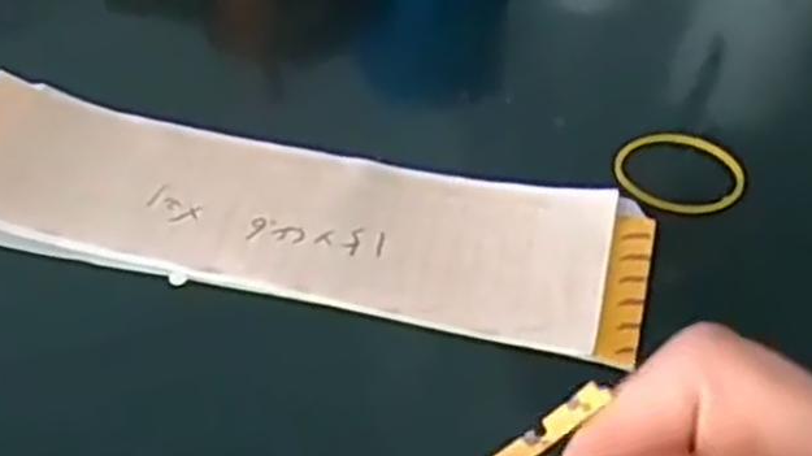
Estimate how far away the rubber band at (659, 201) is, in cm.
42.9
